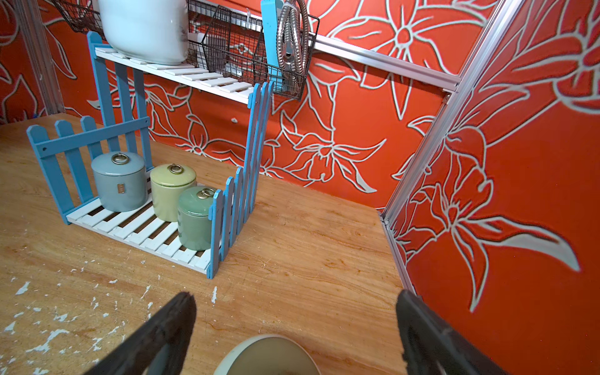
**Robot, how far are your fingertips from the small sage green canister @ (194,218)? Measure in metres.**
around 0.301 m

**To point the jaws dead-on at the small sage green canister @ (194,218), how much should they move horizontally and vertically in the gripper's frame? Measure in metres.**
left by 0.166 m, down by 0.116 m

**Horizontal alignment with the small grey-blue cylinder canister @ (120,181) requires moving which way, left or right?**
left

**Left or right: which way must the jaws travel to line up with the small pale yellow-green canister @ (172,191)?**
left

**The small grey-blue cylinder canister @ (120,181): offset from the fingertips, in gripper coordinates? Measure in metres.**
left by 0.316 m, down by 0.079 m, forward by 0.274 m

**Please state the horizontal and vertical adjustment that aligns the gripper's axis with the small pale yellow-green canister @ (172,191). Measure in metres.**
left by 0.228 m, down by 0.099 m

